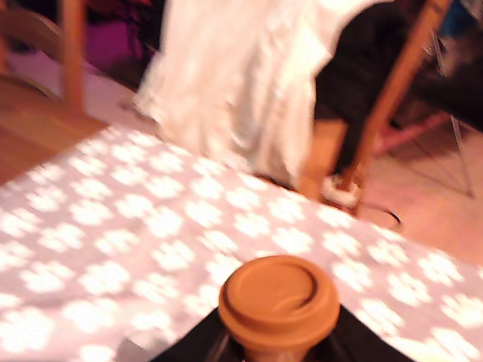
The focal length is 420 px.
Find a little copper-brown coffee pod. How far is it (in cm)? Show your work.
Pixel: (279, 307)
Opposite edges: (238, 343), (337, 293)
Apparent span = sqrt((337 - 238)^2 + (343 - 293)^2) = 111 px
Physical span ≈ 2.8 cm
Depth = focal length * physical span / apparent span = 420 * 2.8 / 111 = 10.6 cm
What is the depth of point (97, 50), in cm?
274.8
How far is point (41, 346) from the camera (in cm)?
28.2
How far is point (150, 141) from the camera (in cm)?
50.8
